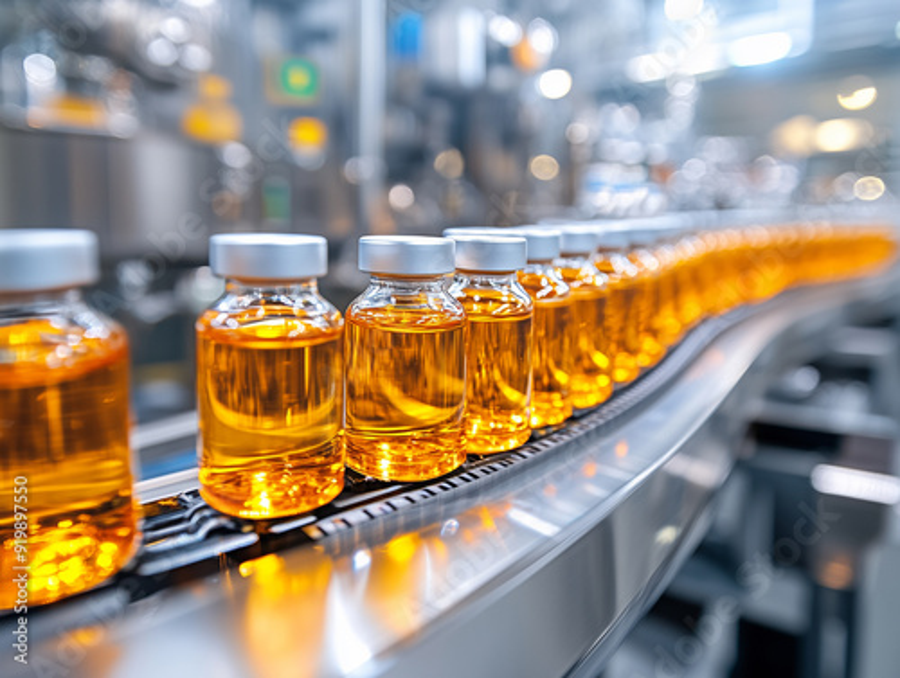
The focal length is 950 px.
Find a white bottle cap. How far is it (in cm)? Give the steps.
Position in the image: (269, 256)
Opposite edges: (209, 256), (326, 258)
Apparent size = sqrt((326 - 209)^2 + (258 - 256)^2) = 117 px
True size: about 2.0 cm
Distance from the camera = focal length * true size / apparent size = 950 * 2.0 / 117 = 16.2 cm
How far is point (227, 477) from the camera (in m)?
0.18
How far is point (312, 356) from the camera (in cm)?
17.6
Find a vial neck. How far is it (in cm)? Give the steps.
Position in the image: (272, 286)
Opposite edges: (225, 286), (317, 286)
Apparent size = 317 - 225 = 92 px
True size: about 1.7 cm
Distance from the camera = focal length * true size / apparent size = 950 * 1.7 / 92 = 17.6 cm
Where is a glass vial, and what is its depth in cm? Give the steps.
Position in the image: (269, 378)
Opposite edges: (265, 518), (269, 234)
Apparent size = sqrt((269 - 265)^2 + (518 - 234)^2) = 284 px
True size: about 5.2 cm
Distance from the camera = focal length * true size / apparent size = 950 * 5.2 / 284 = 17.4 cm
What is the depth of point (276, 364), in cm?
17.5
